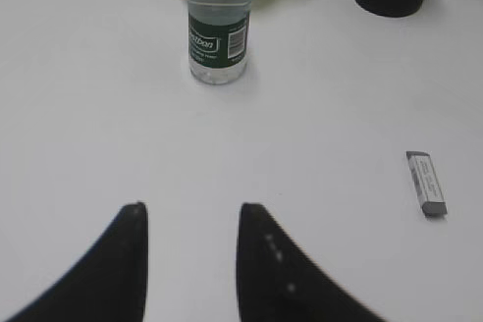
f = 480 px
With respect to the eraser, does a leftward slide of the gripper in the camera image move it away from it or toward it?
Away from it
Coming at the eraser from the side nearest the gripper: is that from the right or left in the image?
Left
